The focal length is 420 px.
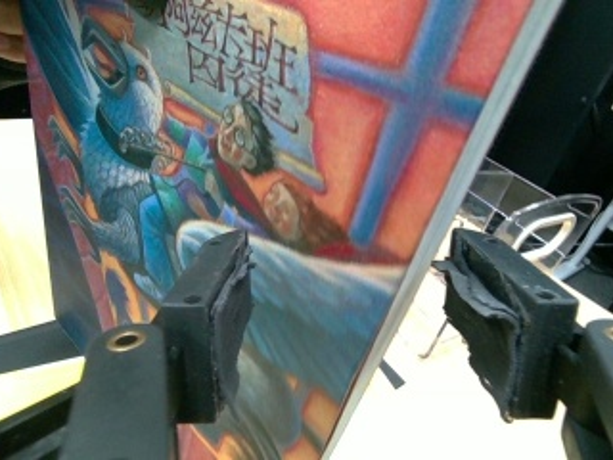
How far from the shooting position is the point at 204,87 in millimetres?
115

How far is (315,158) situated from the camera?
0.097 metres

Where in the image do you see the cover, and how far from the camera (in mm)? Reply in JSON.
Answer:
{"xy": [294, 163], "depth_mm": 102}

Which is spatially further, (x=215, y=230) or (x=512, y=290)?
(x=215, y=230)

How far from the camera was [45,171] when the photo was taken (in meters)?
0.198

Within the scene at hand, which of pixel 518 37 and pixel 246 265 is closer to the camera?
pixel 518 37

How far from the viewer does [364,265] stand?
0.313 feet

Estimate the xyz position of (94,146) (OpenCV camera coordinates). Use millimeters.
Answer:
(-81, -32, 160)

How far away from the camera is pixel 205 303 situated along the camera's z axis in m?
0.069

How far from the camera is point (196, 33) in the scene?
0.111 metres

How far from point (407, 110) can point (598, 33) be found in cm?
181.1

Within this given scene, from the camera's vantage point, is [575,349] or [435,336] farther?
[435,336]

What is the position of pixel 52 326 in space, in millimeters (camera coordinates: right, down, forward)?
(-149, 57, 246)

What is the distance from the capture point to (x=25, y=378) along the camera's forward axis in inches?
2.55

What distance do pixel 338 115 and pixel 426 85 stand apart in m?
0.021

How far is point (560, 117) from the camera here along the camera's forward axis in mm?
1572

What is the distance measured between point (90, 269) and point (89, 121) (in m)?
0.074
